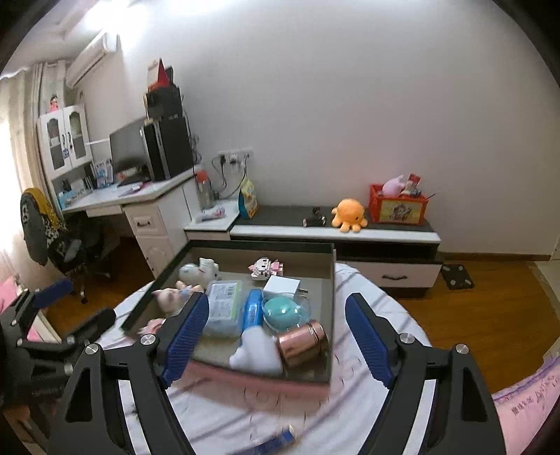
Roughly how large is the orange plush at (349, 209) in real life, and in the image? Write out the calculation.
Physical size ≈ 16.1 cm
Edge pixels: (349, 198), (349, 229)
Size in pixels = 229 - 198 = 31 px
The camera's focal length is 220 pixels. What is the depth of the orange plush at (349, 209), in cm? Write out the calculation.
Depth = focal length * physical size / size in pixels = 220 * 16.1 / 31 = 114.3 cm
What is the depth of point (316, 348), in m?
0.220
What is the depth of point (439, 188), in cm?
109.4
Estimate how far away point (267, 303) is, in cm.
29.3
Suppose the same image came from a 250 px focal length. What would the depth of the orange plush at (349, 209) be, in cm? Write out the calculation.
Depth = focal length * physical size / size in pixels = 250 * 16.1 / 31 = 129.8 cm
